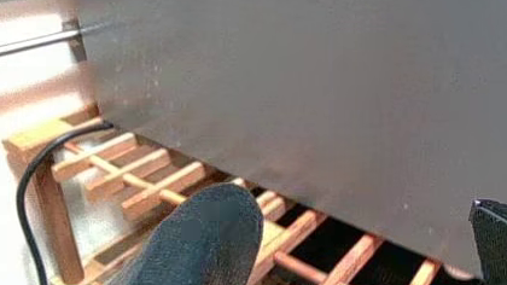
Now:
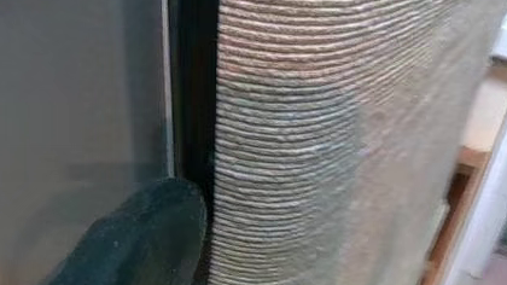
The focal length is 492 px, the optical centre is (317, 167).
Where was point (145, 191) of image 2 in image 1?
on the gripper
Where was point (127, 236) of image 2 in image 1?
on the gripper
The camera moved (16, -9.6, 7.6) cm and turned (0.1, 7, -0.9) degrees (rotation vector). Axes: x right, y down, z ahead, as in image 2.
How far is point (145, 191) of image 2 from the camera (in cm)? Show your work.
Same point in image 1: it moves with the camera, so can't triangulate
Depth by eye ≈ 9.0 cm
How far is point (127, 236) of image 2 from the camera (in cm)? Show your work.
Same point in image 1: it moves with the camera, so can't triangulate
Depth by eye ≈ 7.2 cm
